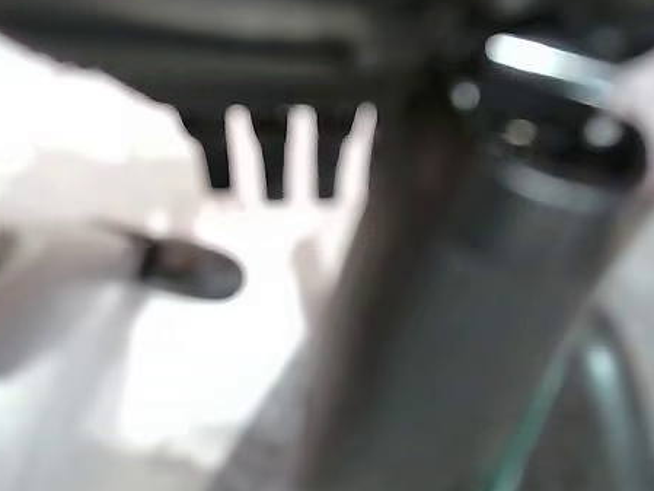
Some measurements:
i need the depth for the surface at (274, 147)
a: 38.8 cm
b: 25.0 cm
c: 16.1 cm
Answer:
c
i need the depth for the surface at (392, 411)
a: 3.9 cm
b: 7.1 cm
Answer:
b
i need the depth for the surface at (187, 313)
a: 25.2 cm
b: 49.7 cm
Answer:
b
i need the depth for the surface at (53, 287)
a: 33.7 cm
b: 18.9 cm
Answer:
b
